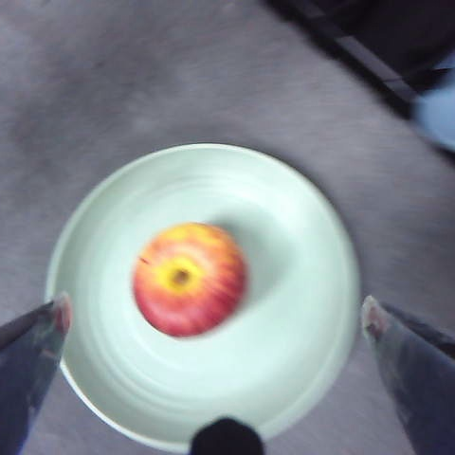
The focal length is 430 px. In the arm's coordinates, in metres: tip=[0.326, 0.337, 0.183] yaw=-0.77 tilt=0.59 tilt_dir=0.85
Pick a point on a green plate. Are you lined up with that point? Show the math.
Green plate: pixel (260, 370)
Spot straight below the gripper: (223, 314)
Gap right in the image ≈ 0.024 m
Gap up in the image ≈ -0.034 m
Image right, in the arm's axes = (cos(yaw), sin(yaw)) = (cos(-0.77), sin(-0.77)) = (0.718, -0.696)
Image up, in the arm's axes = (-sin(yaw), cos(yaw)) = (0.696, 0.718)
Move = gap right × image right + gap up × image up = 0.024 × (0.718, -0.696) + (-0.034) × (0.696, 0.718) = (-0.006, -0.041) m
New position = tip + move = (0.326, 0.337) + (-0.006, -0.041) = (0.320, 0.296) m
Length of the move = √((-0.006)² + (-0.041)²) = 0.041 m
Lined up (within 0.02 m)? 0.041 ≥ 0.02, so no
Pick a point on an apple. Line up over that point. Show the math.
Apple: pixel (190, 270)
Spot straight below the gripper: (223, 314)
Gap right in the image ≈ -0.018 m
Gap up in the image ≈ 0.023 m
Image right, in the arm's axes = (cos(yaw), sin(yaw)) = (cos(-0.77), sin(-0.77)) = (0.718, -0.696)
Image up, in the arm's axes = (-sin(yaw), cos(yaw)) = (0.696, 0.718)
Move = gap right × image right + gap up × image up = -0.018 × (0.718, -0.696) + 0.023 × (0.696, 0.718) = (0.003, 0.029) m
New position = tip + move = (0.326, 0.337) + (0.003, 0.029) = (0.329, 0.366) m
Length of the move = √(0.003² + 0.029²) = 0.029 m
Lined up already (within 0.02 m)? 0.029 ≥ 0.02, so no
